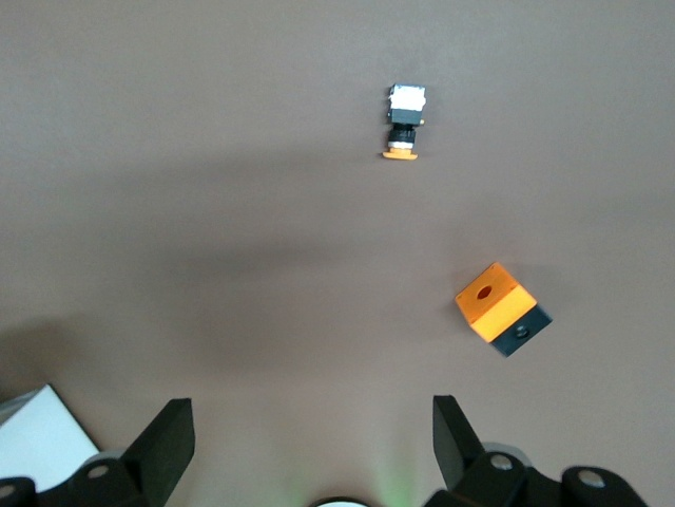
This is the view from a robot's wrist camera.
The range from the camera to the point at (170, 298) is 540 mm.
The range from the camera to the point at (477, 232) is 505 mm.
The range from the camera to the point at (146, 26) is 431 mm.
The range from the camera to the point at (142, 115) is 462 mm.
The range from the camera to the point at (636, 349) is 560 mm.
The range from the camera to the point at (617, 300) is 536 mm.
